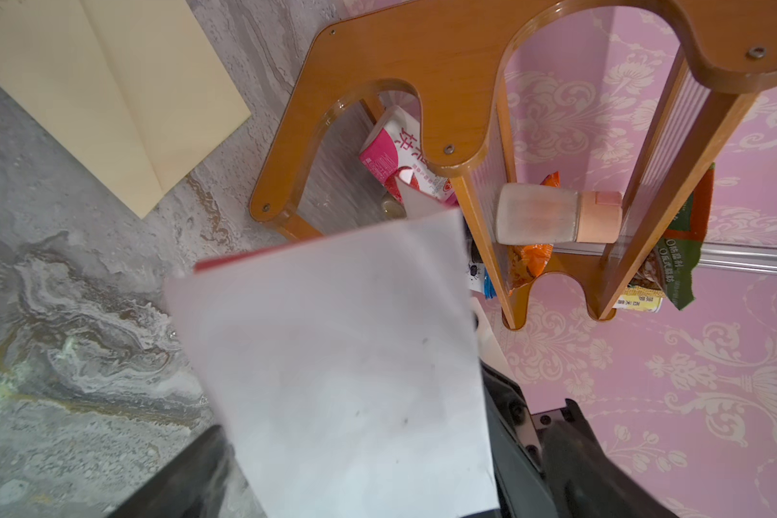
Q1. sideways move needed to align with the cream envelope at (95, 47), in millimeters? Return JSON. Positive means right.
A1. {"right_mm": -147}

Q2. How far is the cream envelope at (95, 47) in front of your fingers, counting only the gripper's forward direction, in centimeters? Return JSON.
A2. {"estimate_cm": 12.7}

